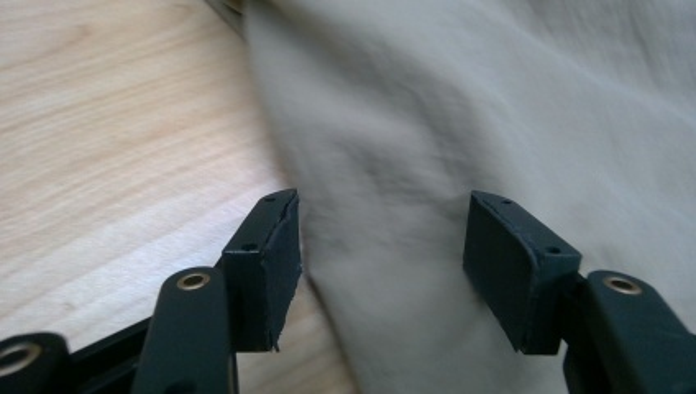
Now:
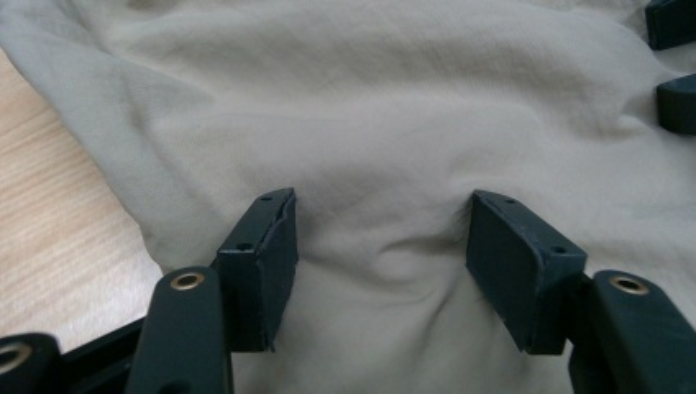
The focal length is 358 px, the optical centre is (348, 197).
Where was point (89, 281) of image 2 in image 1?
[190, 170]
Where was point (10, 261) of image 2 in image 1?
[128, 145]
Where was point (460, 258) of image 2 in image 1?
moved
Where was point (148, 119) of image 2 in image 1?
[249, 49]
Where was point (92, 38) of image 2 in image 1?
out of view
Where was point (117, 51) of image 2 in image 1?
out of view
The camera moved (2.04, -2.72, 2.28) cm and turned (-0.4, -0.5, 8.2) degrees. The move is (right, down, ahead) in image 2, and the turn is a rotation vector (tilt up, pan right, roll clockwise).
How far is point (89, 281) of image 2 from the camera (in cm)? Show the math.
In image 1: (190, 170)
Lens distortion: small
Without the rotation = (190, 170) rotated by (0.4, 0.5, -8.2) degrees = (191, 190)
Shift in x = 191 - 89 = 102 px
Pixels from centre = 191 - 348 = -157 px
Depth = (focal length * move right - pixels from centre * move ahead) / shift = (358 * 2.04 - (-157) * 2.28) / 102 = (730.32 - (-357.96)) / 102 = 1088.28 / 102 = 10.7 cm
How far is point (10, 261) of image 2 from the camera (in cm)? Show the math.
In image 1: (128, 145)
Lens distortion: small
Without the rotation = (128, 145) rotated by (0.4, 0.5, -8.2) degrees = (127, 174)
Shift in x = 127 - 10 = 117 px
Pixels from centre = 127 - 348 = -221 px
Depth = (focal length * move right - pixels from centre * move ahead) / shift = (358 * 2.04 - (-221) * 2.28) / 117 = (730.32 - (-503.88)) / 117 = 1234.2 / 117 = 10.5 cm
